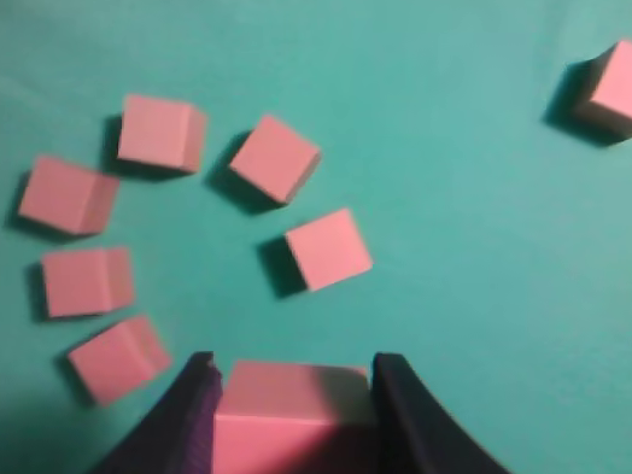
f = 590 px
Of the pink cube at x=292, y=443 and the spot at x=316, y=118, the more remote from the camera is the spot at x=316, y=118.
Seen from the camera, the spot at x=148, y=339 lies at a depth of 288 mm.
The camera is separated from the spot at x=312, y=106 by 295 mm.
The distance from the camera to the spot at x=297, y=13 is 296 mm.
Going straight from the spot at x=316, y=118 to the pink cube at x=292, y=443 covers 210 mm.
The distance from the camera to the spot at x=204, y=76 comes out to 299 mm.
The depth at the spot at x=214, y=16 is 299 mm.
